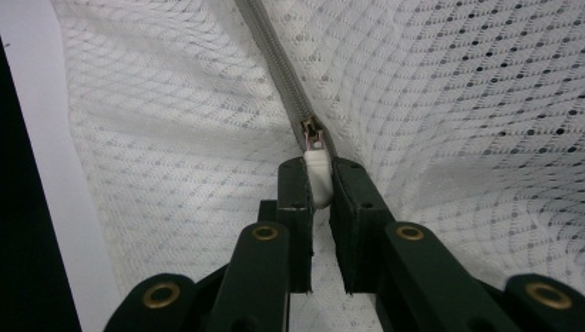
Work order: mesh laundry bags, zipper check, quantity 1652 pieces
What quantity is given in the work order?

The work order gives a quantity of 1652 pieces.

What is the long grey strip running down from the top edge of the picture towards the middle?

It is a closed zipper.

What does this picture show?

It shows a robot gripper at the pull tab of a zipper on white mesh fabric.

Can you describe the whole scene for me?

A dark two-fingered gripper reaches in from the bottom of the view and is positioned around the white pull tab of a zipper. The zipper has grey tape and is set in white mesh fabric with a pattern of small holes. The fabric lies on a pale surface, with a black area along the left edge.

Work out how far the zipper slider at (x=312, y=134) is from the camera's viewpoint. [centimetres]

9.6

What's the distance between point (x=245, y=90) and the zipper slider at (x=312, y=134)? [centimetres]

5.0

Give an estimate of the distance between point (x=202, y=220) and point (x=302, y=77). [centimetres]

7.2

